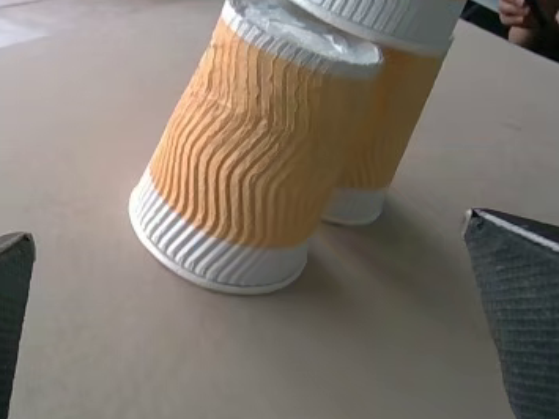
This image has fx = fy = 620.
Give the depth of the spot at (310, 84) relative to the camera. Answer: ~18.8cm
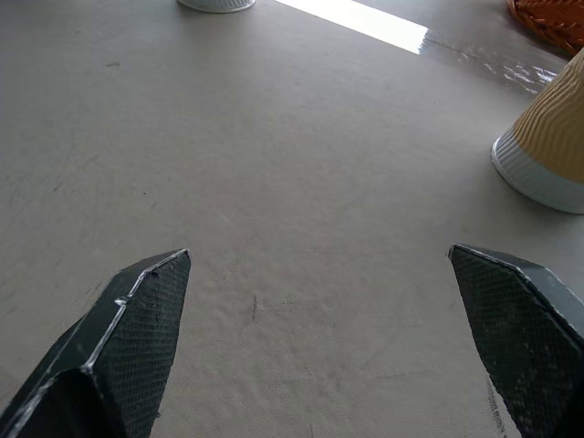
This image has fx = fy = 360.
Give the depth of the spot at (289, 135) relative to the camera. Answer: ~21.9cm
